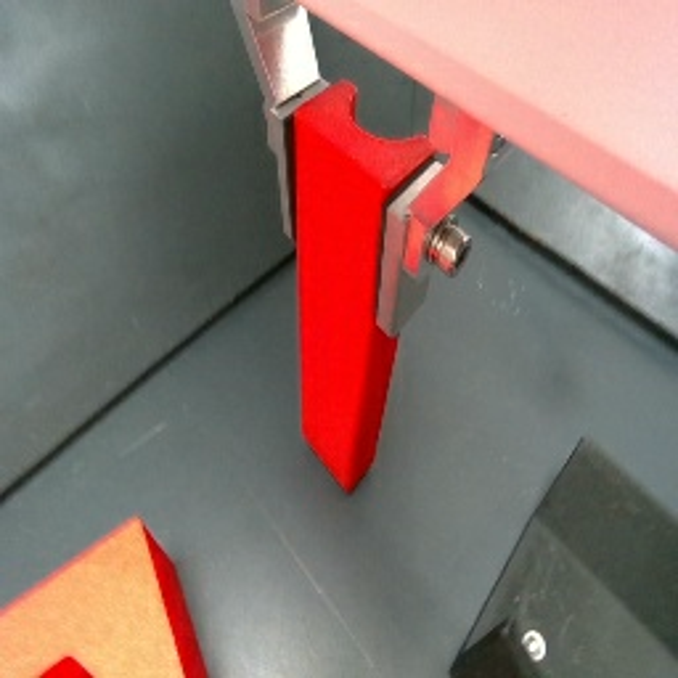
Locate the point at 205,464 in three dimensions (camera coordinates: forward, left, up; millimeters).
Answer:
(240, 73, -55)

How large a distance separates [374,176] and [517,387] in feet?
0.651

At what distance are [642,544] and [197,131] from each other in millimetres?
305

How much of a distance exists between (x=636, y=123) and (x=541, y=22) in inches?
0.69

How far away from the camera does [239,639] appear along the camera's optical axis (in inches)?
7.80

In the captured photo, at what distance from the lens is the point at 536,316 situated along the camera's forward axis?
0.293 metres

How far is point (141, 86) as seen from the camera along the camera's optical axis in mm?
253

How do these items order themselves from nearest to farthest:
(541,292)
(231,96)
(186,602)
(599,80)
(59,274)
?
1. (599,80)
2. (186,602)
3. (59,274)
4. (231,96)
5. (541,292)

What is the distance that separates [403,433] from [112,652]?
16.5 cm

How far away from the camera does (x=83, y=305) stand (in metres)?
0.241

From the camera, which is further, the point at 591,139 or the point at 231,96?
the point at 231,96

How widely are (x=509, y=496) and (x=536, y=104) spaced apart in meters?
0.207

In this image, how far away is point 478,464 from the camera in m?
0.241

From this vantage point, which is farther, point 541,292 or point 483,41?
point 541,292

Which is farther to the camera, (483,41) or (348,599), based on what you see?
(348,599)

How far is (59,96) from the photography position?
0.232 metres

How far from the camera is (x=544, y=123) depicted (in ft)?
0.200

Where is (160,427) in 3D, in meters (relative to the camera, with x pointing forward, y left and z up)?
(0.251, 0.104, -0.041)

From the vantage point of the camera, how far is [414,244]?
0.369 feet

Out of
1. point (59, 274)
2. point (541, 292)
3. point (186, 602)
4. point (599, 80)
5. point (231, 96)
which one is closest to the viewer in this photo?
point (599, 80)

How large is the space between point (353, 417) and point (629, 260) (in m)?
0.235

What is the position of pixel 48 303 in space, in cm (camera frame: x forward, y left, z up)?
(23.2, 16.0, 1.5)

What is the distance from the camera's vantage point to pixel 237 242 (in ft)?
0.946
